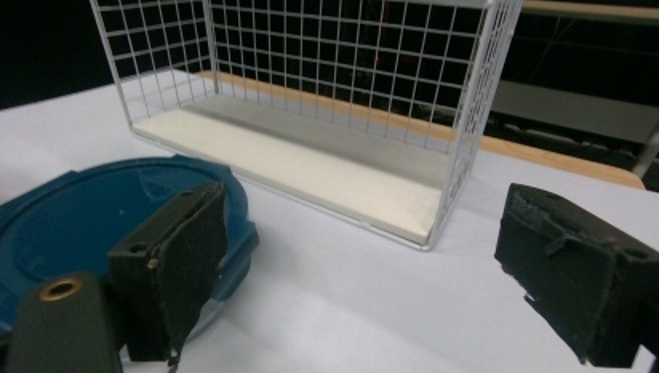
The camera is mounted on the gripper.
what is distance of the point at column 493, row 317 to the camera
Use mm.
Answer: 242 mm.
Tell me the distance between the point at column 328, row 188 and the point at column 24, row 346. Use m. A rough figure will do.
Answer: 0.30 m.
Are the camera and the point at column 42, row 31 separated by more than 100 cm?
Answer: No.
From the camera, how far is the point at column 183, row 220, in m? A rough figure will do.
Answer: 0.07 m.
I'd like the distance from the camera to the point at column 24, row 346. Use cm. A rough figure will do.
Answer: 5 cm.
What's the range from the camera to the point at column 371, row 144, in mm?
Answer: 423 mm.
